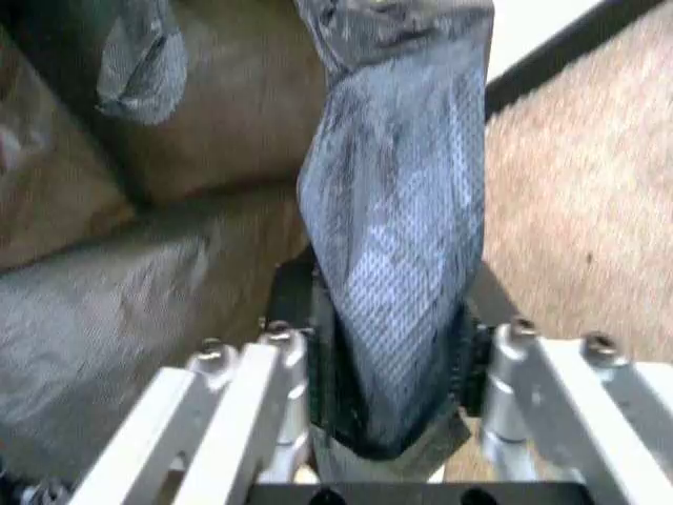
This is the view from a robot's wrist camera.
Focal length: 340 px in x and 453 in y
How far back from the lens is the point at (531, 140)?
Around 50.1 cm.

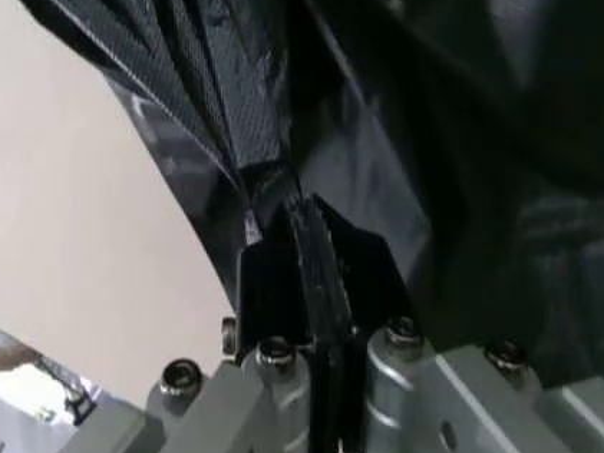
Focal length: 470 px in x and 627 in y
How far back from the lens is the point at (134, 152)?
Around 33.5 cm.

